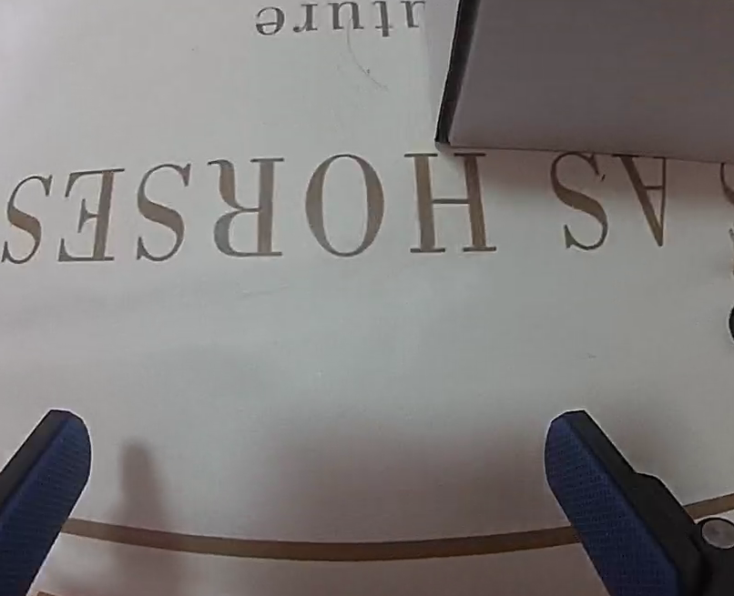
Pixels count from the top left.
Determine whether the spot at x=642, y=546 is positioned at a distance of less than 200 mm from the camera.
Yes.
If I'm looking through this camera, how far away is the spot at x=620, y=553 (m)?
The spot at x=620, y=553 sits about 0.08 m away.
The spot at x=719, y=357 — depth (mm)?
That's 136 mm.
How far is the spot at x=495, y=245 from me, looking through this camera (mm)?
142 mm, roughly.
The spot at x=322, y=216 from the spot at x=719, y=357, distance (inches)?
The distance is about 5 in.
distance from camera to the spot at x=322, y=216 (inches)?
The spot at x=322, y=216 sits about 6 in away.
